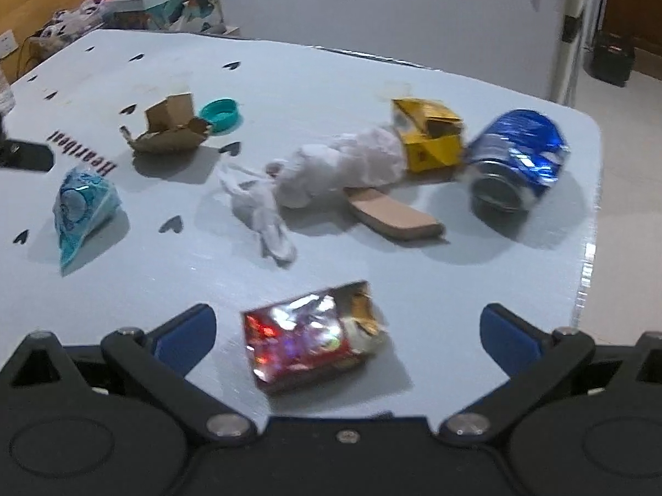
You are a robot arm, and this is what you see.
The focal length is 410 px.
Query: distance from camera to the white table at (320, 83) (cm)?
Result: Roughly 52.4 cm.
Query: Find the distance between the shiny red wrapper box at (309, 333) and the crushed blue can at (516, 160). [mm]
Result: Looks like 201 mm.
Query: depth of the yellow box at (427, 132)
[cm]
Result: About 37.8 cm.
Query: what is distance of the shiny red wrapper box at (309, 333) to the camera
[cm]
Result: 24.6 cm.
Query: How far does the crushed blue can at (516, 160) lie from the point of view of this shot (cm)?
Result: About 30.1 cm from the camera.
